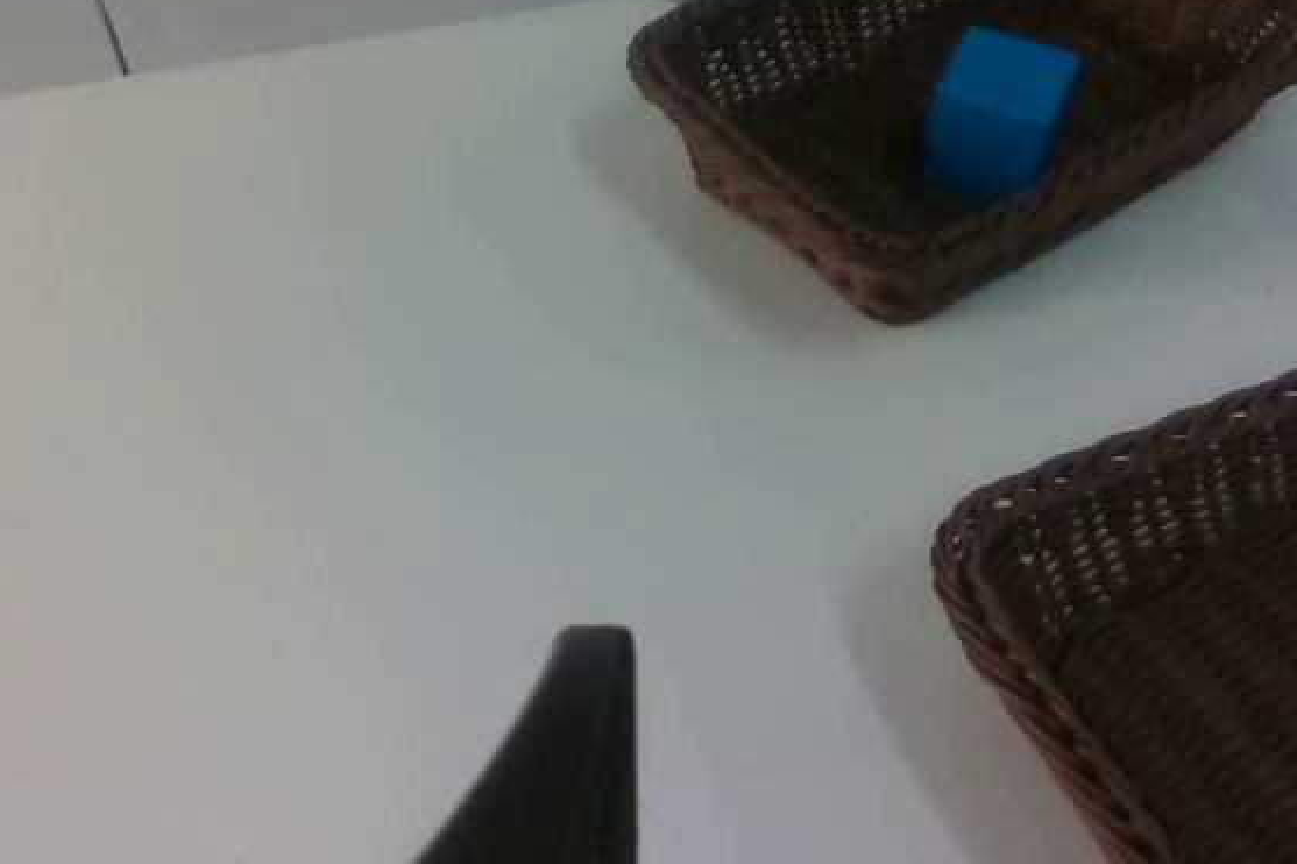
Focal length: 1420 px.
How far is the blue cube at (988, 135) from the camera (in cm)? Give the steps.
Actual size: about 6.9 cm
Edge pixels: (969, 193), (1021, 38)
Size in the image = sqrt((1021 - 969)^2 + (193 - 38)^2) = 163 px
Depth = focal length * actual size / size in the image = 1420 * 6.9 / 163 = 60.1 cm
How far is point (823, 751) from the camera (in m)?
0.47
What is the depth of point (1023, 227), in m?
0.56
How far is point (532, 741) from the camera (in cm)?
9.2
